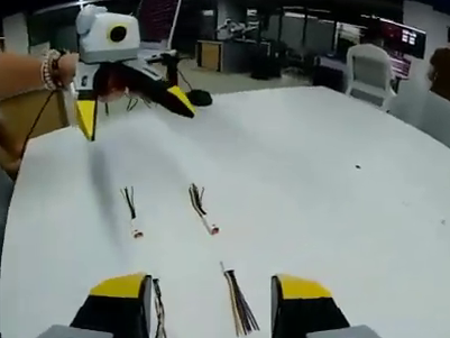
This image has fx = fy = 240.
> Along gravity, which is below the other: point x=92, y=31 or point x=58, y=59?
point x=58, y=59
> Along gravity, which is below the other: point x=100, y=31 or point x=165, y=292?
point x=165, y=292
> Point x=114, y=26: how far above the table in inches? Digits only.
8.9
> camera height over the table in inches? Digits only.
8.2
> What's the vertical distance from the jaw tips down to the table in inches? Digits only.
3.5
